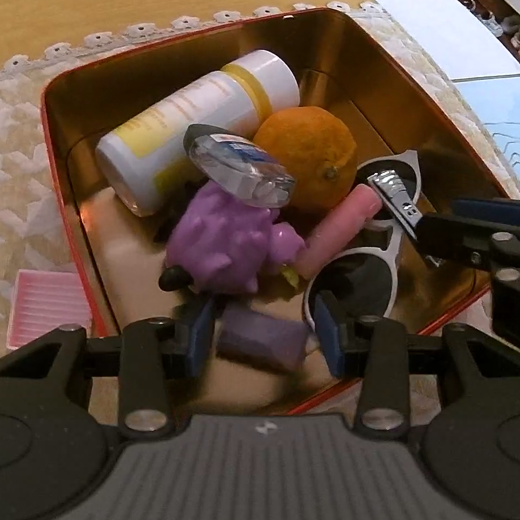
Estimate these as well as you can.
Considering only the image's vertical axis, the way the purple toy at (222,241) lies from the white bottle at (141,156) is down.
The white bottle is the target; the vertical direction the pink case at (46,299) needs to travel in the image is up.
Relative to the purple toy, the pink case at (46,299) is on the left in the image.
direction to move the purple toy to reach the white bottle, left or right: left
